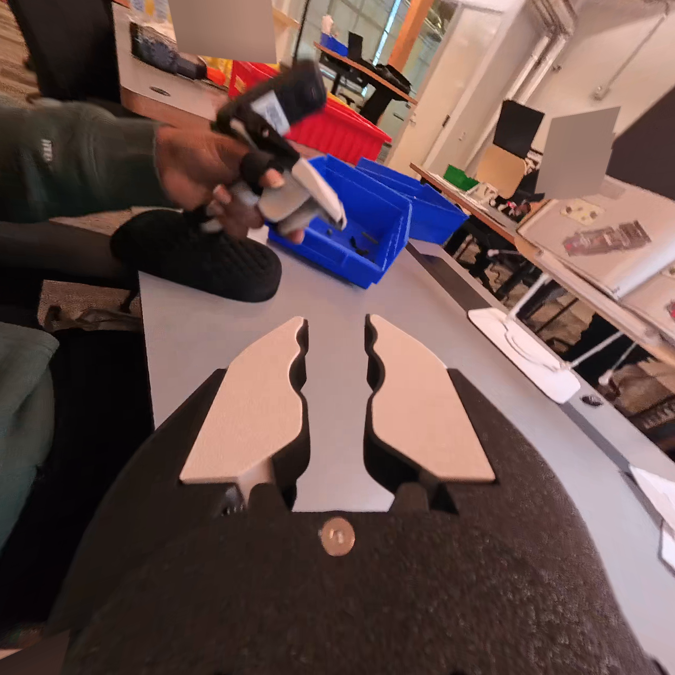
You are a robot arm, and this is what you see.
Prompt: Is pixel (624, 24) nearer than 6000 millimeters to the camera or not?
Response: Yes.

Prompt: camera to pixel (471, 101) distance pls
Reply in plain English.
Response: The z-distance from the camera to pixel (471, 101) is 4285 millimeters.

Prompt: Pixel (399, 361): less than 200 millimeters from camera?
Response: Yes.

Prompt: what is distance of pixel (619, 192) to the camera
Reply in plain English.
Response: From the viewpoint of this photo, pixel (619, 192) is 423 millimeters away.

